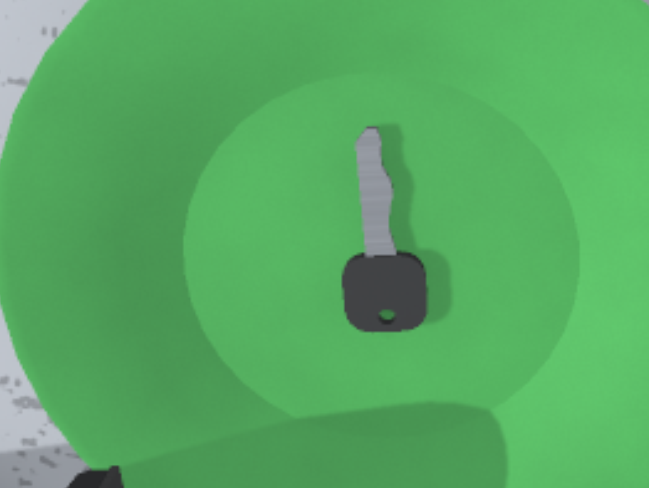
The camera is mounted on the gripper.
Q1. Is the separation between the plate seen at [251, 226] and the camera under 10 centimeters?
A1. No.

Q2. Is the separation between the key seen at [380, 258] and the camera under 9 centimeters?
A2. No.

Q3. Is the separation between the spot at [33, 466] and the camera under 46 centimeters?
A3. Yes.

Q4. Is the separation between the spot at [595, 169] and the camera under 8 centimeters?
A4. No.

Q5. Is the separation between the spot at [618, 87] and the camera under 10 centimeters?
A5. No.

